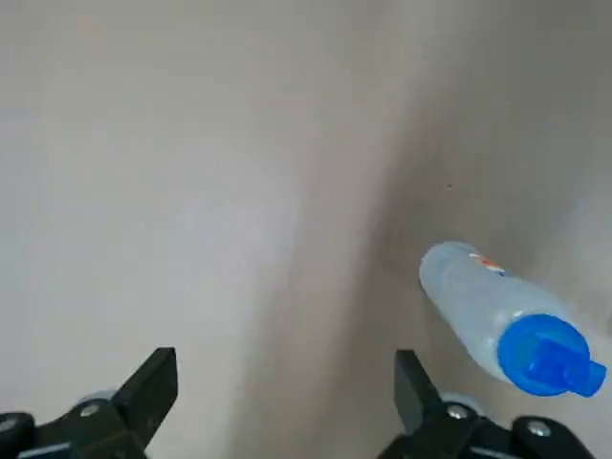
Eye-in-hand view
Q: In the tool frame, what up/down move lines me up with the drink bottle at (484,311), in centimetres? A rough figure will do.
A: down 4
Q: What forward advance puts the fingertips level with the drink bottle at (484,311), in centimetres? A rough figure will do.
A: 17
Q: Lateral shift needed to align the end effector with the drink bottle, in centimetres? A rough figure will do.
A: right 16
